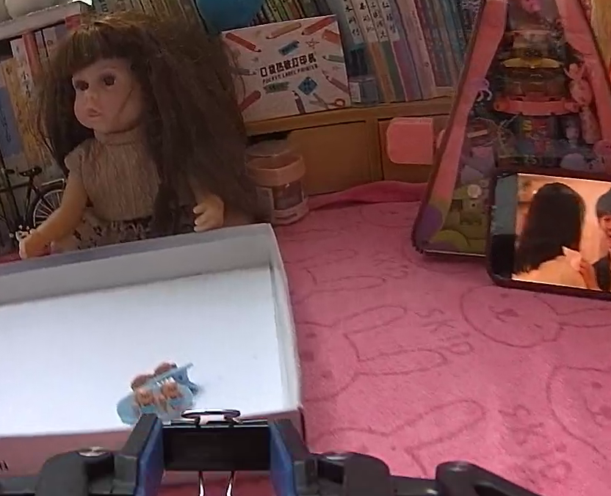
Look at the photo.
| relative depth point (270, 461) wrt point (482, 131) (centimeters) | -25.1 |
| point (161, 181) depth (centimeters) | 44.9 |
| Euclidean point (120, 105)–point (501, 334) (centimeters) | 33.4 |
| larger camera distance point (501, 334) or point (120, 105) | point (120, 105) |
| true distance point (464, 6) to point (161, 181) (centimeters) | 40.2 |
